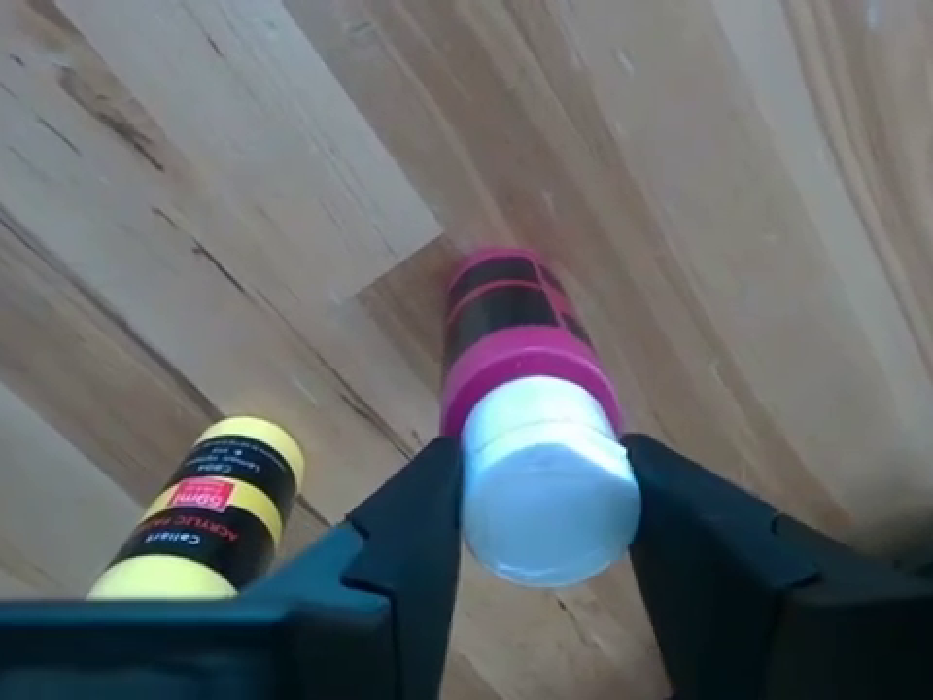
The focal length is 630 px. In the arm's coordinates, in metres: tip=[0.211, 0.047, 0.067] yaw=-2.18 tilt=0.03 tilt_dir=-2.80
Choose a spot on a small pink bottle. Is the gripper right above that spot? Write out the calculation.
Small pink bottle: pixel (521, 397)
Where the gripper would land: (552, 456)
Offset right in the picture ≈ -0.006 m
Offset up in the picture ≈ 0.012 m
Picture right, in the arm's axes = (cos(yaw), sin(yaw)) = (cos(-2.18), sin(-2.18)) = (-0.572, -0.820)
Picture up, in the arm's axes = (-sin(yaw), cos(yaw)) = (0.820, -0.572)
Move = offset right × picture right + offset up × picture up = -0.006 × (-0.572, -0.820) + 0.012 × (0.820, -0.572) = (0.013, -0.002) m
New position = tip + move = (0.211, 0.047) + (0.013, -0.002) = (0.224, 0.045) m
Distance to move = √(0.013² + (-0.002)²) = 0.013 m
Lined up (within 0.02 m)? 0.013 < 0.02, so yes
